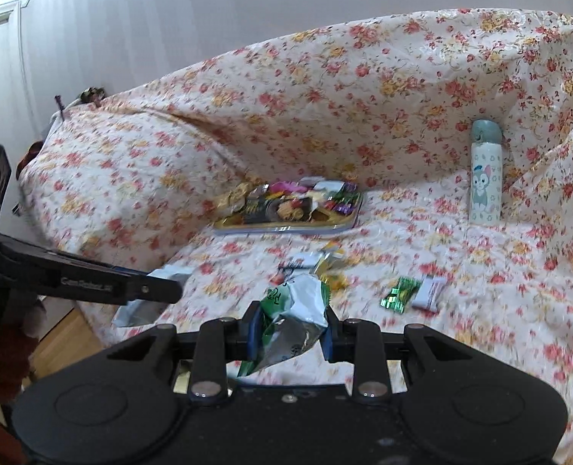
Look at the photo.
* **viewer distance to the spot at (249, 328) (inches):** 3.9
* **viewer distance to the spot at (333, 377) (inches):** 10.5
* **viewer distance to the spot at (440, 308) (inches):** 12.0
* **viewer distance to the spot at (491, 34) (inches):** 12.3
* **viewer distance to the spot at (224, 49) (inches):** 22.7
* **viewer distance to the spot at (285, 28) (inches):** 19.7
